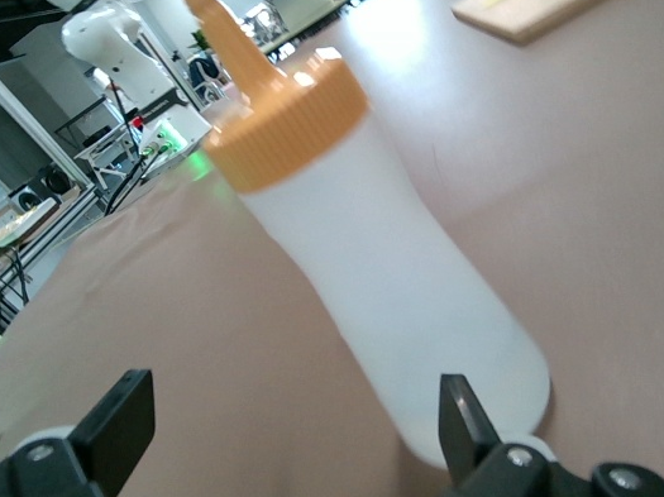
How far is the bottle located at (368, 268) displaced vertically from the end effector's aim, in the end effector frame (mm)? Up 42 mm
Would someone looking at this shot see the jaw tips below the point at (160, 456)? No
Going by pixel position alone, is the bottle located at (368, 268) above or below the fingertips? Above
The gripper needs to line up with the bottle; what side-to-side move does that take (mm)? Right 22 mm
